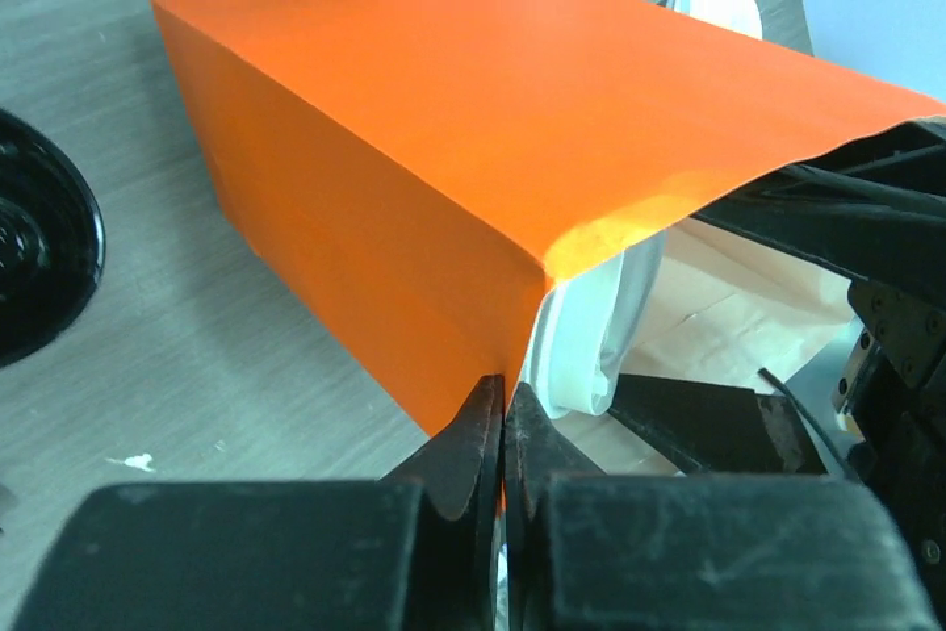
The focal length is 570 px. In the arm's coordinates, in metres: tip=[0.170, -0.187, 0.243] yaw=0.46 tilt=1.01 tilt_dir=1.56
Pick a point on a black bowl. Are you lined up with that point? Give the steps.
Black bowl: at (29, 233)
Where the gripper would land if lowered straight down: (426, 372)
Gap right in the image ≈ -0.112 m
Gap up in the image ≈ 0.055 m
Image right, in the arm's axes = (cos(yaw), sin(yaw)) = (cos(0.46), sin(0.46)) = (0.896, 0.444)
Image up, in the arm's axes = (-sin(yaw), cos(yaw)) = (-0.444, 0.896)
Move = gap right · image right + gap up · image up = -0.112 · (0.896, 0.444) + 0.055 · (-0.444, 0.896) = (-0.125, 0.000) m
New position = tip + move = (0.170, -0.187) + (-0.125, 0.000) = (0.045, -0.187) m
Length of the move = √((-0.125)² + 0.000²) = 0.125 m
Lined up (within 0.02 m)? 0.125 ≥ 0.02, so no
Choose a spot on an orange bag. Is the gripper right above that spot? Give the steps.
Orange bag: at (455, 143)
Where the gripper would land if lowered straight down: (426, 372)
Gap right in the image ≈ -0.015 m, ignoring height (the point only appears right of the landing spot because of the viewpoint)
Gap up in the image ≈ 0.060 m
Image right, in the arm's axes = (cos(yaw), sin(yaw)) = (cos(0.46), sin(0.46)) = (0.896, 0.444)
Image up, in the arm's axes = (-sin(yaw), cos(yaw)) = (-0.444, 0.896)
Move = gap right · image right + gap up · image up = -0.015 · (0.896, 0.444) + 0.060 · (-0.444, 0.896) = (-0.040, 0.047) m
New position = tip + move = (0.170, -0.187) + (-0.040, 0.047) = (0.130, -0.140) m
Length of the move = √((-0.040)² + 0.047²) = 0.062 m
Lined up (within 0.02 m)? 0.062 ≥ 0.02, so no
